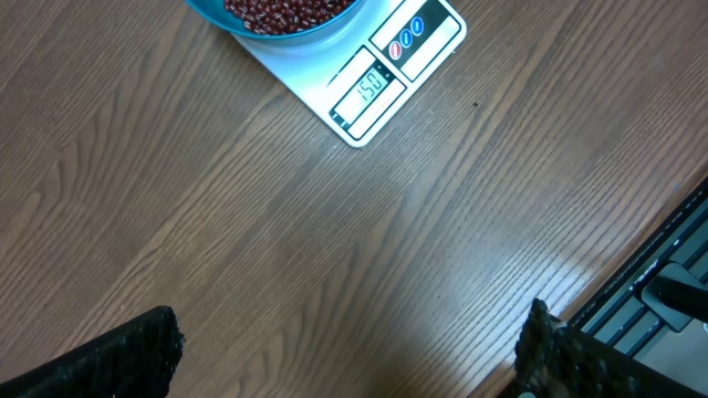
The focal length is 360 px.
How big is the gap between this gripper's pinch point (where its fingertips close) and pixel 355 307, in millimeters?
272

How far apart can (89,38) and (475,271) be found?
17.61 inches

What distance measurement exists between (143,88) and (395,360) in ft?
1.215

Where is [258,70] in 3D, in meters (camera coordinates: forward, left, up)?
(0.349, 0.095, 0.127)

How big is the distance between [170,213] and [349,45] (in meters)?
0.239

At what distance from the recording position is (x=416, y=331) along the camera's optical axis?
35.6cm

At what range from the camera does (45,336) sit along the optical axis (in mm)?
372

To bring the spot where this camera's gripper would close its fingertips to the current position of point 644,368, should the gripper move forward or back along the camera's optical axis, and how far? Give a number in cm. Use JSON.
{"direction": "back", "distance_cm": 3.3}

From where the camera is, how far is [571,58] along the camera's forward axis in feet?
1.106

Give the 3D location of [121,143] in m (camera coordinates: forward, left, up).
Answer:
(0.358, 0.235, 0.057)

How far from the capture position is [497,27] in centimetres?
33.8

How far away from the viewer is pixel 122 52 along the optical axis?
0.353m

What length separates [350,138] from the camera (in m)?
0.334

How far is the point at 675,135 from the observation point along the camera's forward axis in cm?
33.7

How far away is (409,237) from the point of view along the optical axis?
35.2 cm

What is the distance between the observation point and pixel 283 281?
359 millimetres

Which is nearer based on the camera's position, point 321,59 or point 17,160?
point 321,59

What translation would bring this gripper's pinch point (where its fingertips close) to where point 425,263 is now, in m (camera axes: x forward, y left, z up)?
(0.257, -0.070, -0.029)

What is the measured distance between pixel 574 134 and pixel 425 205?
157mm

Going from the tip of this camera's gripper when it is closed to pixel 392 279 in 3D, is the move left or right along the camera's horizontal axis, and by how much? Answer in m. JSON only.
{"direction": "right", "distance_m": 0.037}

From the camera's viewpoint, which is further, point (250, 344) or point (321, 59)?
point (250, 344)

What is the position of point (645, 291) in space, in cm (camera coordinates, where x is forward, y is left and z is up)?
(33.6, -27.5, -8.6)

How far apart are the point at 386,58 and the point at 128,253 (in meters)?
0.320

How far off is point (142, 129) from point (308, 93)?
0.572 ft

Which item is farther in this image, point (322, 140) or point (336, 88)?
point (322, 140)
